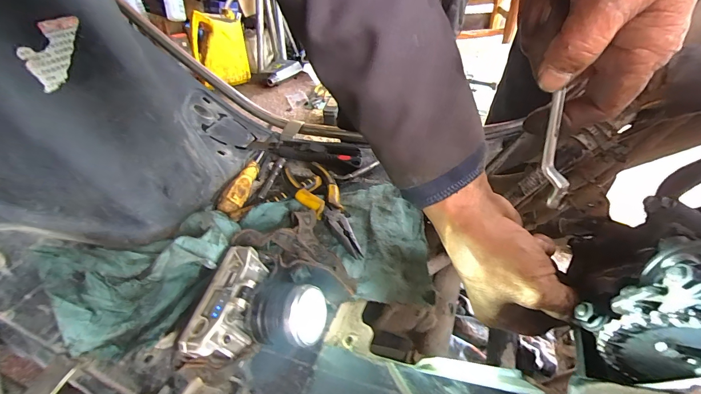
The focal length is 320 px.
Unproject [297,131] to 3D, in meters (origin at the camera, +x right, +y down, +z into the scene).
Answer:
(-0.085, -0.105, 0.514)

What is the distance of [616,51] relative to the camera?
0.555 feet

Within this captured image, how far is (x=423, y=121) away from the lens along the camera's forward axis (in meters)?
0.210

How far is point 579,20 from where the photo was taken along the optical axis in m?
0.158

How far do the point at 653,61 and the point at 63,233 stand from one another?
0.490 m

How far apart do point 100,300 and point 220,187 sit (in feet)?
0.628

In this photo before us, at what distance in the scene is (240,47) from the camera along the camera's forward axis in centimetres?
154.7

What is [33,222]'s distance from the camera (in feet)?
1.049

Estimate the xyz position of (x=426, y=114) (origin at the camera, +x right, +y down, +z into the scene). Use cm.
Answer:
(5.0, -5.4, 20.9)

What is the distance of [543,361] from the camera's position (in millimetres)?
470

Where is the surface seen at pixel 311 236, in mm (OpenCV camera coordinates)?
(-40, 41, 328)

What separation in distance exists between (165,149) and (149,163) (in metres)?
0.029

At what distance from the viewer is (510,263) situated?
207 mm

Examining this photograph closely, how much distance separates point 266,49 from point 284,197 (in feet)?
4.997

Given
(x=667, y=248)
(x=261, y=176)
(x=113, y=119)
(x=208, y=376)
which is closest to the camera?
(x=667, y=248)

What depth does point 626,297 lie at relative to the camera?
0.181 m

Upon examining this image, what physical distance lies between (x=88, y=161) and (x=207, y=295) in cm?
19.8

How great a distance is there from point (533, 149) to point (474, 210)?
0.144 metres

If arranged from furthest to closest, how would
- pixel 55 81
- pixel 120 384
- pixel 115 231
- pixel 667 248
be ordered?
pixel 115 231
pixel 55 81
pixel 120 384
pixel 667 248

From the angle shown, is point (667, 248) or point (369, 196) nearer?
point (667, 248)

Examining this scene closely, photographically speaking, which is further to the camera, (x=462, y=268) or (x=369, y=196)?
(x=369, y=196)

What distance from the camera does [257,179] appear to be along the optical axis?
1.433 ft
